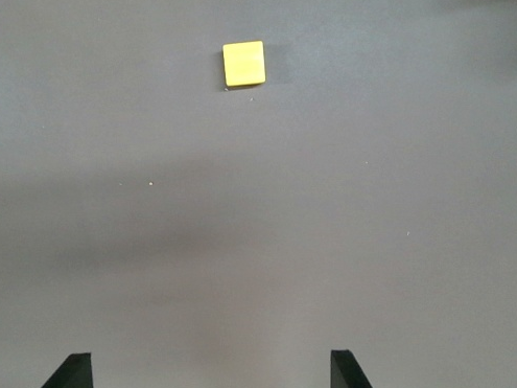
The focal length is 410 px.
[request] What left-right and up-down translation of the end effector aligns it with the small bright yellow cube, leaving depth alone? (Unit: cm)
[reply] 2.1 centimeters to the right, 21.1 centimeters up
